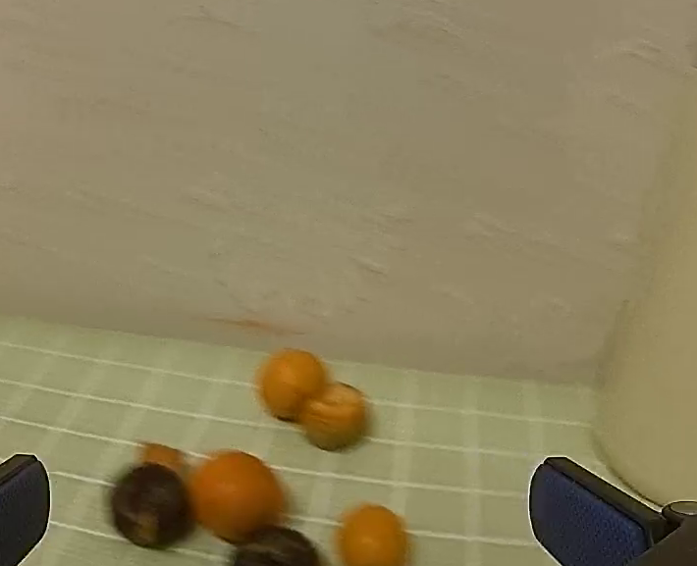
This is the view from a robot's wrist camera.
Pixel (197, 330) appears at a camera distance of 49.0 cm.
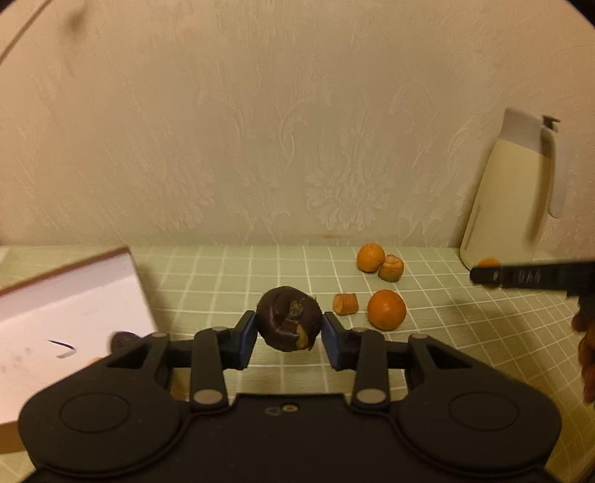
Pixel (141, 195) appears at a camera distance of 37.4 cm.
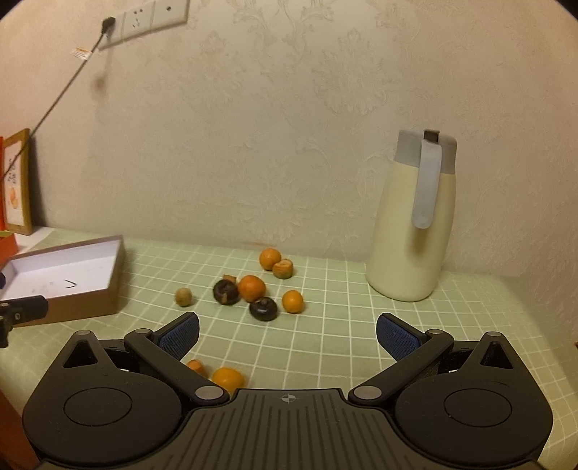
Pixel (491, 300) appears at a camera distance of 40.0 cm.
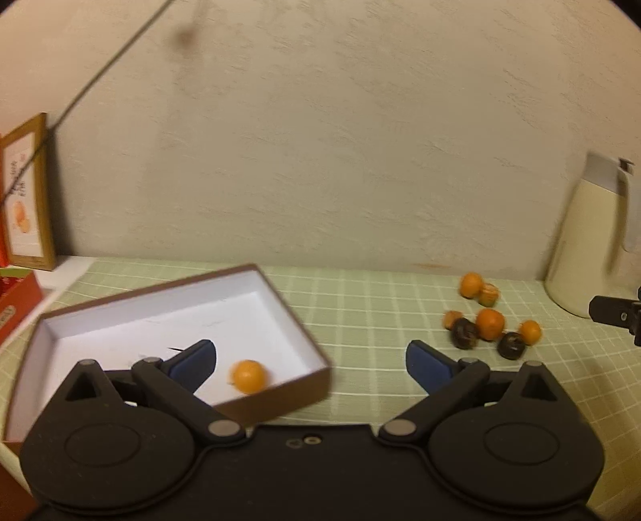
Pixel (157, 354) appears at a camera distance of 29.4 cm.
